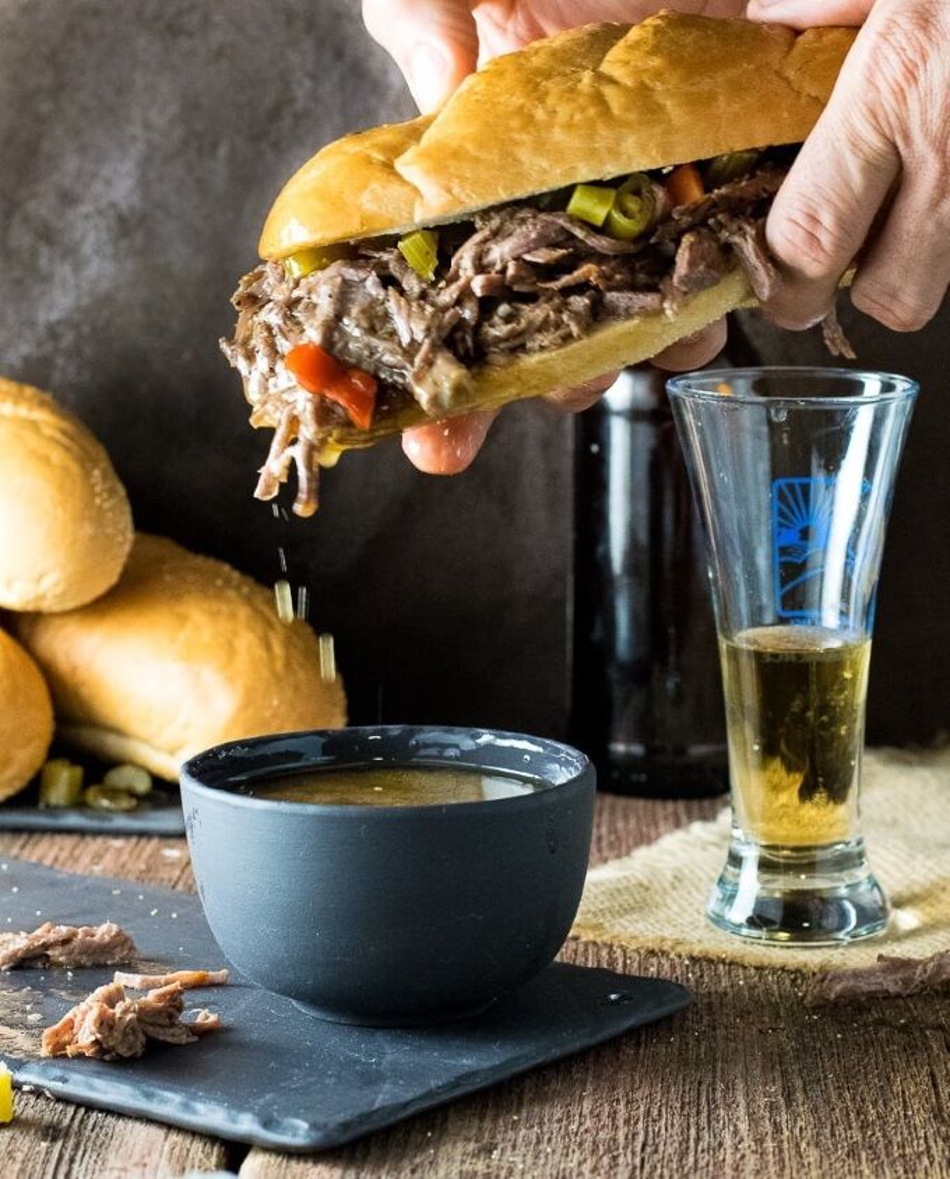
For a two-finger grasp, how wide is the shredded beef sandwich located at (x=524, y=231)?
roughly 9 centimeters
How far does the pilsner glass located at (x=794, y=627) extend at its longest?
roughly 17 centimeters
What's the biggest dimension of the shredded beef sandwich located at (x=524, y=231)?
roughly 19 centimeters
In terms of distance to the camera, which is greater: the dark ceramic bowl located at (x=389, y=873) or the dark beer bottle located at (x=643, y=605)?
the dark beer bottle
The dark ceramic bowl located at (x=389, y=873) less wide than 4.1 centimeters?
no
